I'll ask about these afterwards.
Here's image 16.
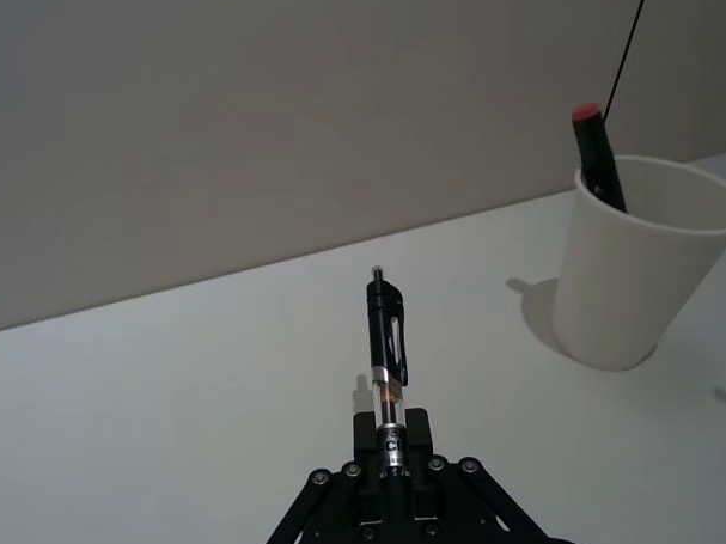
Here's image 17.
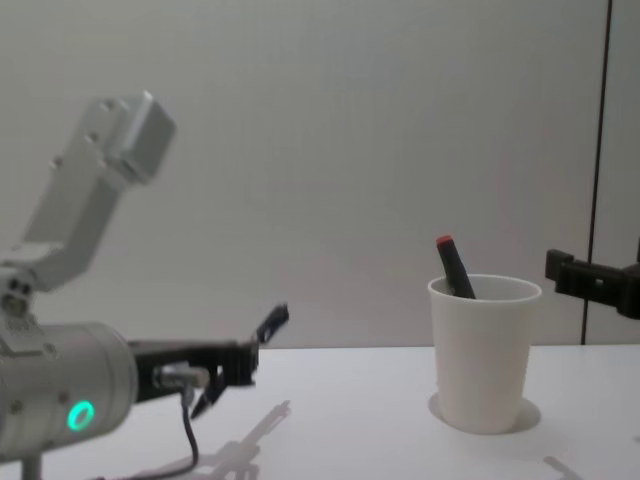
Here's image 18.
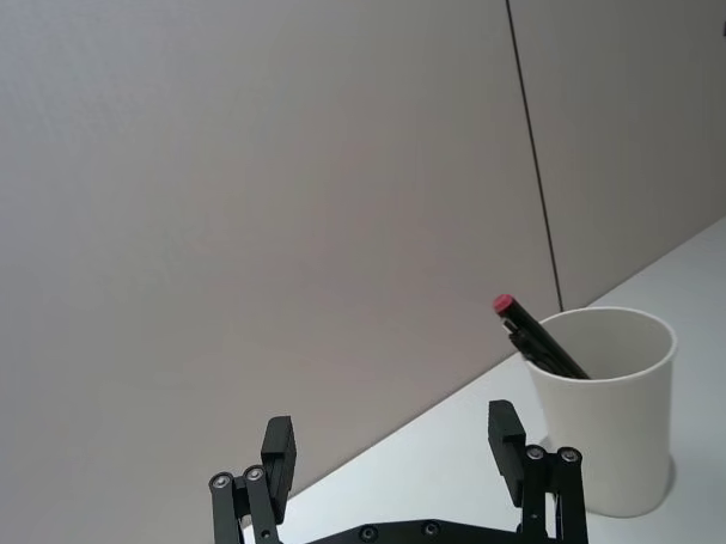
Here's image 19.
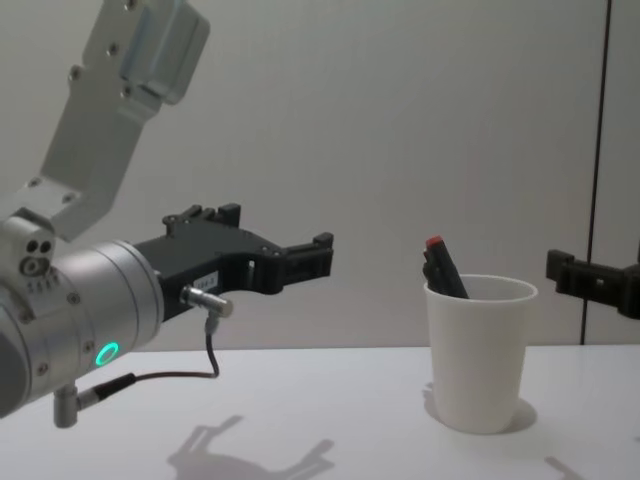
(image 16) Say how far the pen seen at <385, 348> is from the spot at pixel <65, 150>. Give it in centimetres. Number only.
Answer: 23.1
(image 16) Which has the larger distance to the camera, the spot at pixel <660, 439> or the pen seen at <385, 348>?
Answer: spot at pixel <660, 439>
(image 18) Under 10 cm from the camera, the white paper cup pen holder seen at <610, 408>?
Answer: No.
